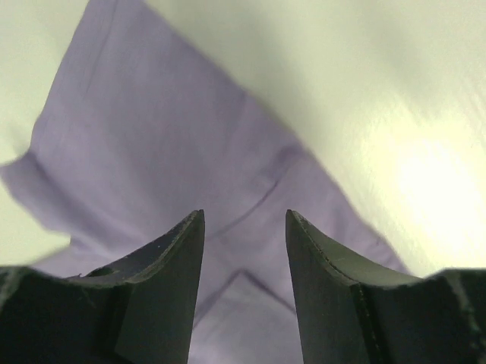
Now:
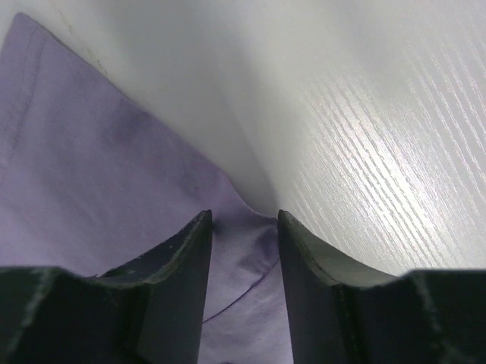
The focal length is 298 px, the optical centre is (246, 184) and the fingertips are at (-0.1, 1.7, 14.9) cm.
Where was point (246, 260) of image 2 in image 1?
[264, 171]
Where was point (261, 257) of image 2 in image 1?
[276, 166]
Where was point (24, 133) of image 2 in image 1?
[100, 62]
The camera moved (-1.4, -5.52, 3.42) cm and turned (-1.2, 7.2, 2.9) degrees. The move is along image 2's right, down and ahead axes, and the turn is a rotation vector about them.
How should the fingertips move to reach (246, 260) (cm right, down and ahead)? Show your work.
In image 1: (264, 171)
Lens distortion: small
Without the rotation = (264, 171) rotated by (1.2, -7.2, -2.9) degrees = (226, 165)
Shift in y = 165 - 260 = -95 px
Pixels from centre = 165 - 184 = -19 px
Depth = (focal length * move down - pixels from centre * move ahead) / shift = (298 * (-5.52) - (-19) * 3.42) / (-95) = (-1644.96 - (-64.98)) / (-95) = -1579.98 / (-95) = 16.6 cm
Right of the camera = (x - centre x) * depth / focal length = (246 - 246) * 16.6 / 298 = 0.0 cm
Down from the camera = (y - centre y) * depth / focal length = (260 - 184) * 16.6 / 298 = 4.2 cm
From the fingertips = (right, down, depth) - fingertips = (0.0, 4.2, 16.6) - (-0.1, 1.7, 14.9) = (0.1, 2.5, 1.7) cm
Between the fingers? no
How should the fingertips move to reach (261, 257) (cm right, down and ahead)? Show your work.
In image 1: (276, 166)
Lens distortion: small
Without the rotation = (276, 166) rotated by (1.2, -7.2, -2.9) degrees = (237, 159)
Shift in y = 159 - 257 = -98 px
Pixels from centre = 159 - 184 = -25 px
Depth = (focal length * move down - pixels from centre * move ahead) / shift = (298 * (-5.52) - (-25) * 3.42) / (-98) = (-1644.96 - (-85.5)) / (-98) = -1559.46 / (-98) = 15.9 cm
Right of the camera = (x - centre x) * depth / focal length = (261 - 246) * 15.9 / 298 = 0.8 cm
Down from the camera = (y - centre y) * depth / focal length = (257 - 184) * 15.9 / 298 = 3.9 cm
From the fingertips = (right, down, depth) - fingertips = (0.8, 3.9, 15.9) - (-0.1, 1.7, 14.9) = (0.9, 2.2, 1.0) cm
Between the fingers? no
